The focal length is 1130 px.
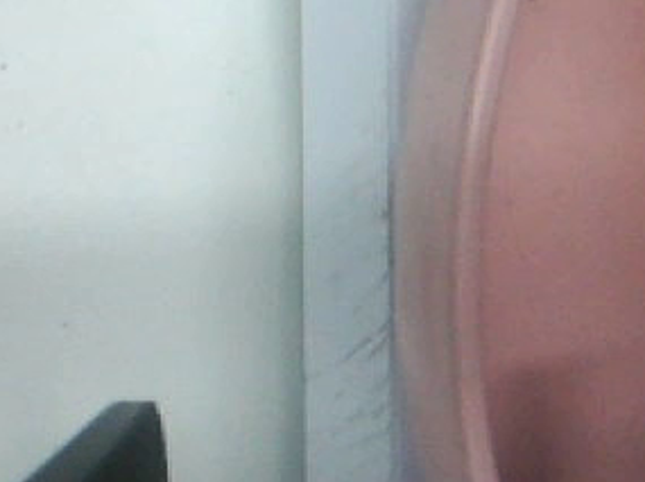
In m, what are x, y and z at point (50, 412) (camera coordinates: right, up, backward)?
(-0.044, -0.028, -0.191)

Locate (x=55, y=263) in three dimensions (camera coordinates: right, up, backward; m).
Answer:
(-0.043, -0.003, -0.189)

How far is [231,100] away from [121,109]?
0.77 inches

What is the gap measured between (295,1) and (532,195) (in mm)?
64

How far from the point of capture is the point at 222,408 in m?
0.205

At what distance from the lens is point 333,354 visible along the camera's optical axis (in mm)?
176

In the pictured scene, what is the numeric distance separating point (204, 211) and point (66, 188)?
0.078 feet

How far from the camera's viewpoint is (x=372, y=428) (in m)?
0.168

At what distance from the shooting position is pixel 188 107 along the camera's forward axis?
196 mm

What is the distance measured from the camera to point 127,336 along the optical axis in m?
0.196

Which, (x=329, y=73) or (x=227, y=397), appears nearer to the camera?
(x=329, y=73)

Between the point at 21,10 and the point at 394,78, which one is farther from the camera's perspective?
the point at 21,10

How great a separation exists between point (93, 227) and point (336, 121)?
0.155 feet

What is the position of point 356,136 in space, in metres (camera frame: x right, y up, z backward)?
(0.005, 0.015, -0.165)

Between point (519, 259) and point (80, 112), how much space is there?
0.249 ft

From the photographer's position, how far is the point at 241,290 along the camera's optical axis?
20.4 centimetres

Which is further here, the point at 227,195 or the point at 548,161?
the point at 227,195

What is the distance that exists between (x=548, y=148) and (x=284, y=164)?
5.8 centimetres

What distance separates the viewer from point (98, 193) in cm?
19.1

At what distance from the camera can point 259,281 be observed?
206 mm

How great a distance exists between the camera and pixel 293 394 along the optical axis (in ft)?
0.693
